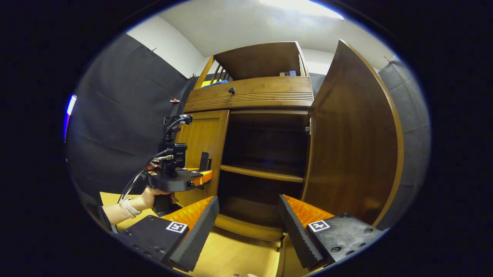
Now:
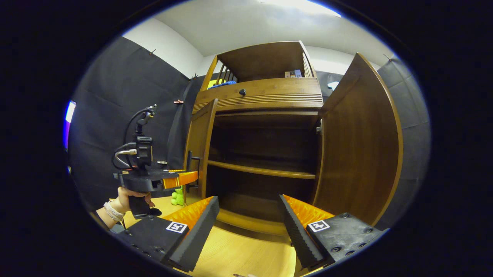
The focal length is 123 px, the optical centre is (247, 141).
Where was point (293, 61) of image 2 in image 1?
[289, 62]
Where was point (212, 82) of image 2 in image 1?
[206, 82]
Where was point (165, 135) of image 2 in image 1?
[160, 134]
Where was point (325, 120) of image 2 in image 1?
[314, 118]
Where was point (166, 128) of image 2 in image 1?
[161, 127]
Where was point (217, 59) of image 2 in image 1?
[213, 59]
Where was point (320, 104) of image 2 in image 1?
[310, 103]
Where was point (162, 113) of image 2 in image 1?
[158, 112]
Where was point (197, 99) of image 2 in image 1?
[189, 97]
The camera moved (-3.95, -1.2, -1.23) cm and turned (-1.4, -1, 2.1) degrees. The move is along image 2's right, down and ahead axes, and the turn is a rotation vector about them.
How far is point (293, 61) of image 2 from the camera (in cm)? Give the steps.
Same point in image 1: (289, 62)
Lens distortion: too large to triangulate
Depth: about 61.3 cm
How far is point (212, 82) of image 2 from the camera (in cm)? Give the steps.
Same point in image 1: (206, 82)
Lens distortion: too large to triangulate
Depth: about 103.8 cm
